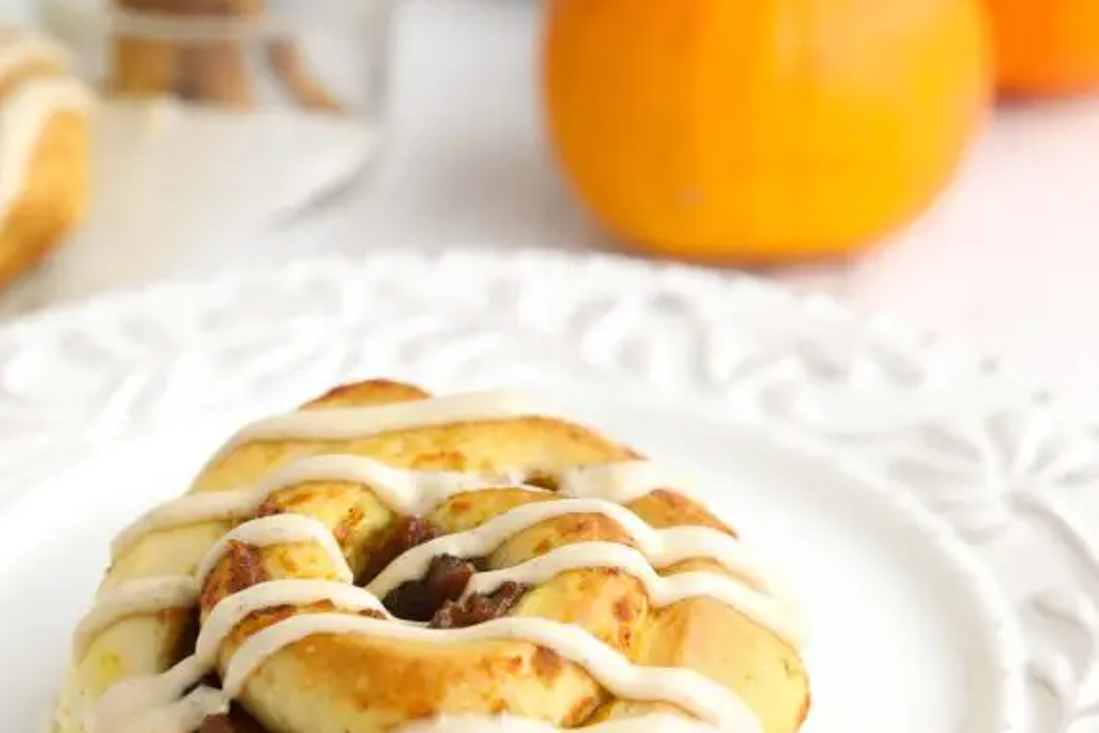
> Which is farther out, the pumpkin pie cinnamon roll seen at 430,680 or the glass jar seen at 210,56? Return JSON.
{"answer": "glass jar"}
